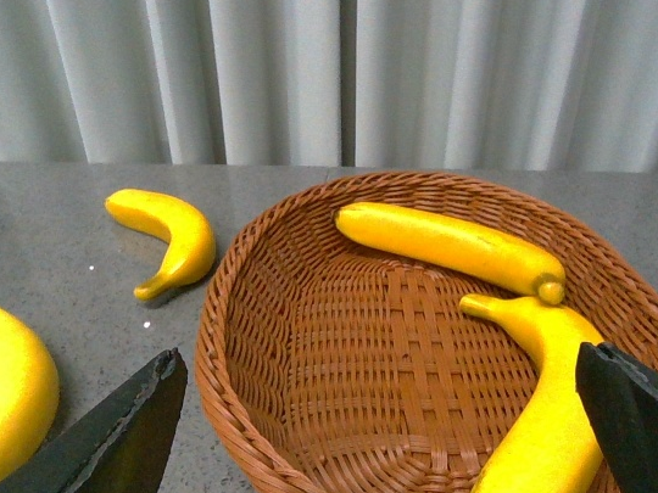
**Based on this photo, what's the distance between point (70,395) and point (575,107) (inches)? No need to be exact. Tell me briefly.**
24 inches or so.

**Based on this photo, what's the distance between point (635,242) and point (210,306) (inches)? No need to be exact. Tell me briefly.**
16 inches or so.

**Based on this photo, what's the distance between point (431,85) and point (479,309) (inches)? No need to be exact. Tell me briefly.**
15 inches or so.

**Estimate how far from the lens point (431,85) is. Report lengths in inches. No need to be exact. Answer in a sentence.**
That's 24 inches.

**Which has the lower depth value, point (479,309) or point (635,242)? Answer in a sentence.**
Pretty sure it's point (479,309).

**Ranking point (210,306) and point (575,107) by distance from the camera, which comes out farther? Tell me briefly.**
Point (575,107).

